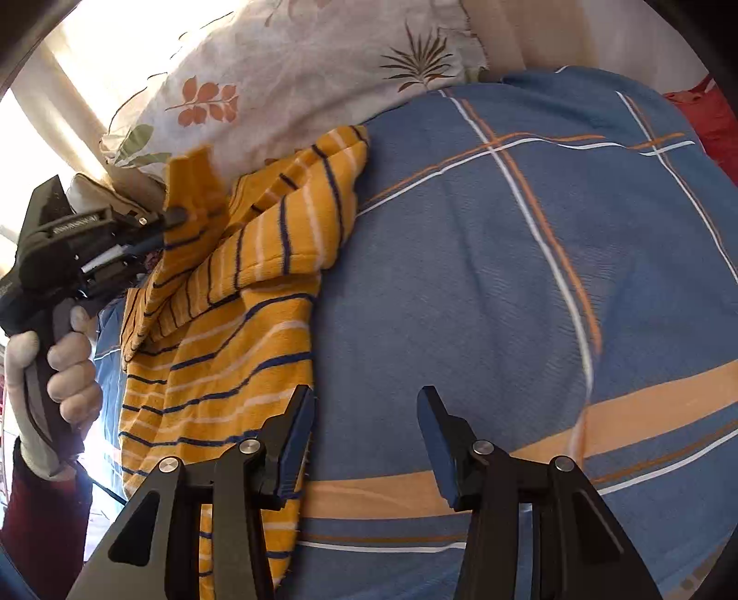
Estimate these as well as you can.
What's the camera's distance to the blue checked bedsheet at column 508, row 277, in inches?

roughly 5.6 inches

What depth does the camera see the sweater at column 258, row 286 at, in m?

roughly 0.199 meters

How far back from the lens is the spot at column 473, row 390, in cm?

roughly 13.3 centimeters

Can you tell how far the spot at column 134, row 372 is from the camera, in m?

roughly 0.267 meters

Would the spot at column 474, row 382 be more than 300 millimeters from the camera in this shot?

nope

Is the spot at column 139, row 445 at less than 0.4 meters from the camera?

yep

